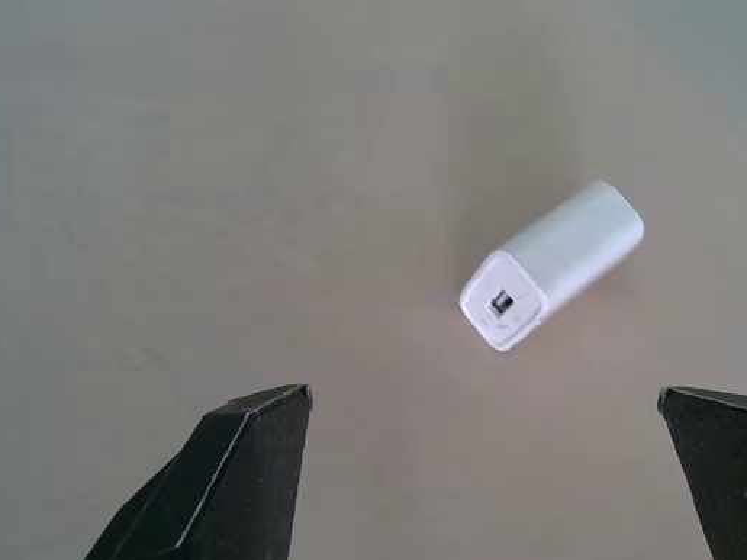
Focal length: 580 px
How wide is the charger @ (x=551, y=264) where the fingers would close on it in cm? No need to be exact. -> Approximately 2 cm
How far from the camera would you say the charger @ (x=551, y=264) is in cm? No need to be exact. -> Approximately 15 cm
